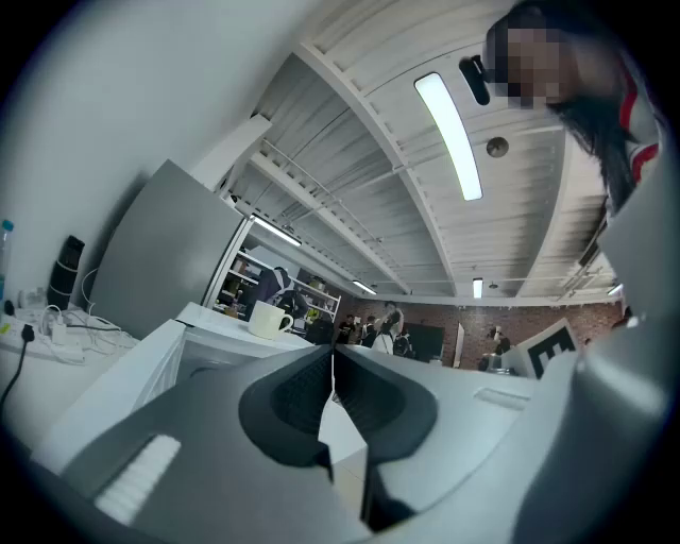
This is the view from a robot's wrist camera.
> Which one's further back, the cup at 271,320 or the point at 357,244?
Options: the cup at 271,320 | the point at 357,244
the point at 357,244
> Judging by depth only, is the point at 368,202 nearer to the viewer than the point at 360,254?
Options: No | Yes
Yes
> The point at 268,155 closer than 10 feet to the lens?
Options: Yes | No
Yes
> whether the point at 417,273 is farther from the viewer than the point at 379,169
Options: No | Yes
Yes
